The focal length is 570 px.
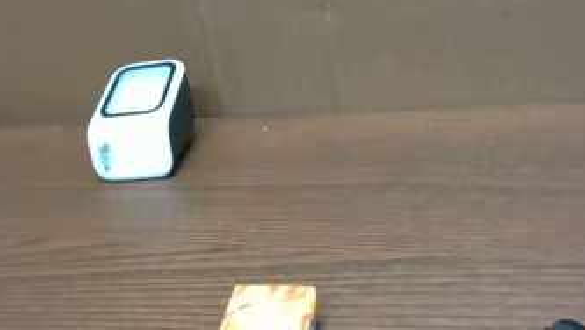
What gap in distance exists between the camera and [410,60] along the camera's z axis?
60.7 centimetres

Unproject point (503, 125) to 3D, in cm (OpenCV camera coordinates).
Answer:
(20.5, -3.9, 56.3)

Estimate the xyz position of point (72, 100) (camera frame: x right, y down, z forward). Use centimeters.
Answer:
(-30.1, -8.8, 76.6)

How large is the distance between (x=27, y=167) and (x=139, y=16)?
22.4cm

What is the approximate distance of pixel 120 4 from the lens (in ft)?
2.206

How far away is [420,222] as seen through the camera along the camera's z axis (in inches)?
17.45

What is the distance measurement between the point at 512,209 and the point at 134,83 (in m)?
0.397

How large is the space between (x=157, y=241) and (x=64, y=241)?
93 mm

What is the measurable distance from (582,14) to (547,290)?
0.308 m

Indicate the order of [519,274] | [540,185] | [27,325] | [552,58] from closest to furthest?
[519,274] < [27,325] < [540,185] < [552,58]

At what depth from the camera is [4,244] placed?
514 mm

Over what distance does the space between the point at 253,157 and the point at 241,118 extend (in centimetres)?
11.2

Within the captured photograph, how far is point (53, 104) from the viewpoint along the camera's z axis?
30.67 inches

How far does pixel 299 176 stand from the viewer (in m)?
0.539

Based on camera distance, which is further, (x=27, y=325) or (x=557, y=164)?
(x=557, y=164)

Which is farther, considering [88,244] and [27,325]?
[88,244]

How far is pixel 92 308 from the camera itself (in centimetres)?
41.4

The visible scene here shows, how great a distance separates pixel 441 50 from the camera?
1.946ft

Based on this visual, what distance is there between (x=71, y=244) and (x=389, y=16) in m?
0.383

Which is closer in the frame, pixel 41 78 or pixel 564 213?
pixel 564 213

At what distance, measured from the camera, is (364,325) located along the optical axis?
358mm

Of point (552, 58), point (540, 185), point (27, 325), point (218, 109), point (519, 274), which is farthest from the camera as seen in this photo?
point (218, 109)

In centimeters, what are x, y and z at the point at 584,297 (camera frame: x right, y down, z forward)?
(17.4, 7.9, 35.1)
